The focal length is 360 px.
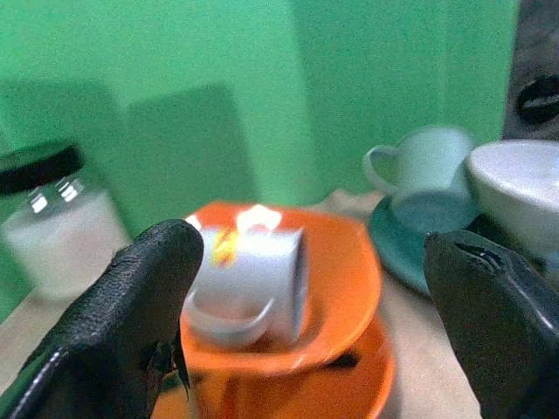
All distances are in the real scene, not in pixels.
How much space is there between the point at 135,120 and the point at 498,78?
41.1 centimetres

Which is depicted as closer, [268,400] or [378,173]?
[268,400]

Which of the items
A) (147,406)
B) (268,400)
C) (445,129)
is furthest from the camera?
(445,129)

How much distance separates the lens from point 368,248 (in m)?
0.276

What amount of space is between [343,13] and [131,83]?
9.12 inches

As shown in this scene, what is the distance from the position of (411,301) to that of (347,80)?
243 millimetres

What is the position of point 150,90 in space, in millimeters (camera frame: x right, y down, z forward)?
(-141, -127, 375)

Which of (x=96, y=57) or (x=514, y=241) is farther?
(x=96, y=57)

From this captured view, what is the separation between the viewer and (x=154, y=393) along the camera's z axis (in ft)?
0.242

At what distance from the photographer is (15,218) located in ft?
1.083

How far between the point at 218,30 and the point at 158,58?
2.69 inches

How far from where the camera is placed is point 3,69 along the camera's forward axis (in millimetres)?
354

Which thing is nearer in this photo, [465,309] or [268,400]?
[465,309]

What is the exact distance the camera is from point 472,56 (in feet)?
1.280

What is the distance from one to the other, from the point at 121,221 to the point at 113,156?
77 millimetres

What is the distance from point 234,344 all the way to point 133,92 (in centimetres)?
29.4

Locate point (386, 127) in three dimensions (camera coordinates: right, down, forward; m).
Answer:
(0.121, -0.098, 0.417)

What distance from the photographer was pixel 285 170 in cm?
42.9

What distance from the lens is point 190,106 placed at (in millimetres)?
386

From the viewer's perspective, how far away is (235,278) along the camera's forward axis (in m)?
0.232

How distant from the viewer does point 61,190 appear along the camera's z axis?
13.39 inches

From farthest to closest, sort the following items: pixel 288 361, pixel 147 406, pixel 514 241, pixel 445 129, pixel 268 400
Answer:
pixel 445 129
pixel 514 241
pixel 268 400
pixel 288 361
pixel 147 406

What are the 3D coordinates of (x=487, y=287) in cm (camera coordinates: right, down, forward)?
(4.0, 1.5, 7.0)
